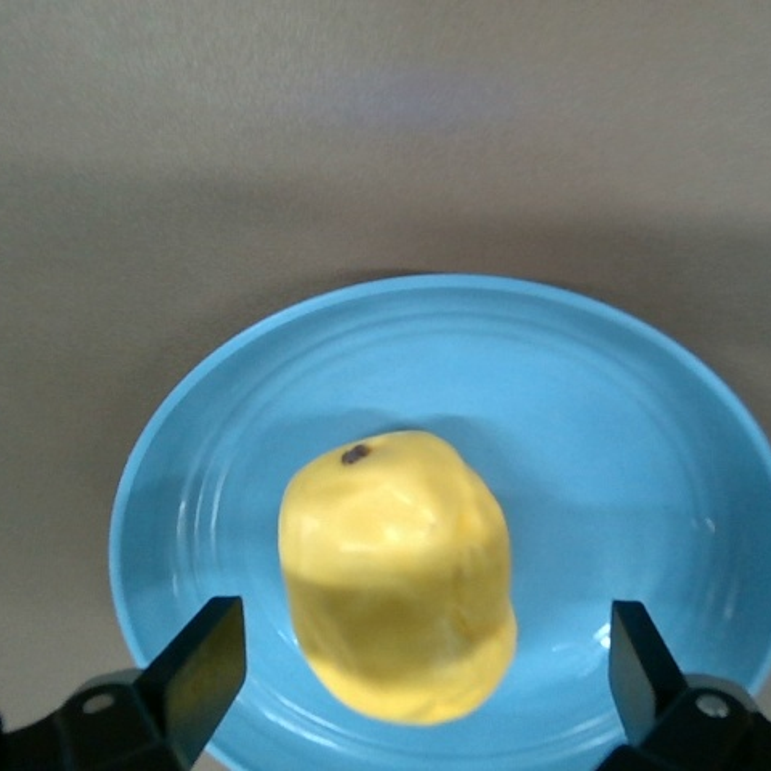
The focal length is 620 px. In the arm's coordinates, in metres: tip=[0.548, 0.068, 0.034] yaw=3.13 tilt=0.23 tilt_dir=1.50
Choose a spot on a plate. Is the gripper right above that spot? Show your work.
Plate: pixel (632, 468)
Spot straight below the gripper: (433, 614)
Gap right in the picture ~ 0.058 m
Gap up in the picture ~ 0.028 m
Picture right, in the arm's axes = (cos(yaw), sin(yaw)) = (cos(3.13), sin(3.13)) = (-1.000, 0.012)
Picture up, in the arm's axes = (-sin(yaw), cos(yaw)) = (-0.012, -1.000)
Move = gap right * picture right + gap up * picture up = 0.058 * (-1.000, 0.012) + 0.028 * (-0.012, -1.000) = (-0.058, -0.027) m
New position = tip + move = (0.548, 0.068) + (-0.058, -0.027) = (0.490, 0.041) m
Length of the move = sqrt((-0.058)**2 + (-0.027)**2) = 0.064 m
Lined up (within 0.02 m)? 0.064 >= 0.02, so no
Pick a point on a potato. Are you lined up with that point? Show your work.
Potato: pixel (394, 572)
Spot straight below the gripper: (433, 614)
Gap right in the picture ~ -0.008 m
Gap up in the picture ~ 0.019 m
Picture right, in the arm's axes = (cos(yaw), sin(yaw)) = (cos(3.13), sin(3.13)) = (-1.000, 0.012)
Picture up, in the arm's axes = (-sin(yaw), cos(yaw)) = (-0.012, -1.000)
Move = gap right * picture right + gap up * picture up = -0.008 * (-1.000, 0.012) + 0.019 * (-0.012, -1.000) = (0.008, -0.019) m
New position = tip + move = (0.548, 0.068) + (0.008, -0.019) = (0.556, 0.049) m
Length of the move = sqrt(0.008**2 + (-0.019)**2) = 0.021 m
Lined up (within 0.02 m)? 0.021 >= 0.02, so no
